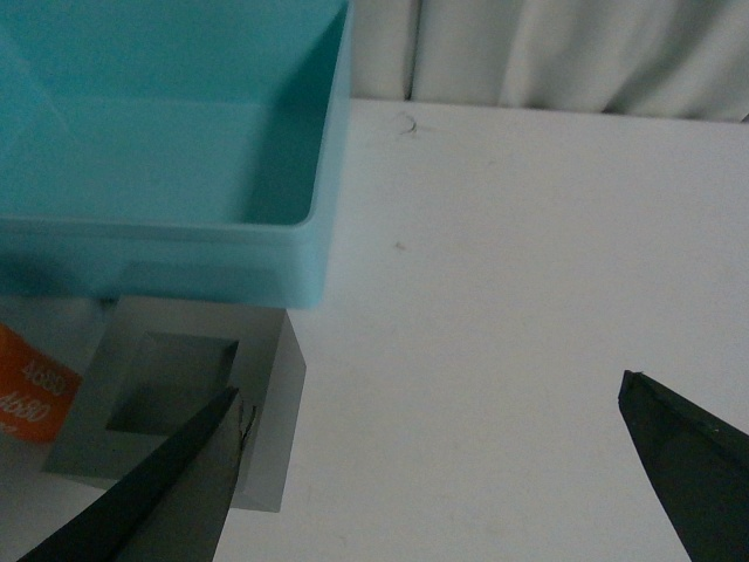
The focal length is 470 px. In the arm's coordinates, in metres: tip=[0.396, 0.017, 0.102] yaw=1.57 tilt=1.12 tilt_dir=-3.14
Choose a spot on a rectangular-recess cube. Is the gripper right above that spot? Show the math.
Rectangular-recess cube: at (174, 397)
Spot straight below the gripper: (387, 521)
Gap right in the picture: about -0.106 m
Gap up in the picture: about 0.045 m
Picture right, in the arm's axes = (cos(yaw), sin(yaw)) = (cos(1.57), sin(1.57)) = (0.001, 1.000)
Picture up, in the arm's axes = (-sin(yaw), cos(yaw)) = (-1.000, 0.001)
Move = gap right * picture right + gap up * picture up = -0.106 * (0.001, 1.000) + 0.045 * (-1.000, 0.001) = (-0.045, -0.106) m
Goal = tip + move = (0.396, 0.017) + (-0.045, -0.106) = (0.351, -0.089) m
Length of the move = sqrt((-0.045)^2 + (-0.106)^2) = 0.115 m
Lined up (within 0.02 m)? 0.115 >= 0.02, so no
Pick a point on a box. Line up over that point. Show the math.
Box: at (174, 252)
Spot straight below the gripper: (387, 521)
Gap right in the picture: about -0.123 m
Gap up in the picture: about 0.127 m
Picture right, in the arm's axes = (cos(yaw), sin(yaw)) = (cos(1.57), sin(1.57)) = (0.001, 1.000)
Picture up, in the arm's axes = (-sin(yaw), cos(yaw)) = (-1.000, 0.001)
Move = gap right * picture right + gap up * picture up = -0.123 * (0.001, 1.000) + 0.127 * (-1.000, 0.001) = (-0.127, -0.123) m
Goal = tip + move = (0.396, 0.017) + (-0.127, -0.123) = (0.269, -0.106) m
Length of the move = sqrt((-0.127)^2 + (-0.123)^2) = 0.177 m
Already lined up (within 0.02 m)? 0.177 >= 0.02, so no
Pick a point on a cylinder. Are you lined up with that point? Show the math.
Cylinder: at (29, 388)
Spot straight below the gripper: (387, 521)
Gap right in the picture: about -0.192 m
Gap up in the picture: about 0.054 m
Picture right, in the arm's axes = (cos(yaw), sin(yaw)) = (cos(1.57), sin(1.57)) = (0.001, 1.000)
Picture up, in the arm's axes = (-sin(yaw), cos(yaw)) = (-1.000, 0.001)
Move = gap right * picture right + gap up * picture up = -0.192 * (0.001, 1.000) + 0.054 * (-1.000, 0.001) = (-0.054, -0.192) m
Goal = tip + move = (0.396, 0.017) + (-0.054, -0.192) = (0.342, -0.175) m
Length of the move = sqrt((-0.054)^2 + (-0.192)^2) = 0.199 m
Lined up (within 0.02 m)? 0.199 >= 0.02, so no
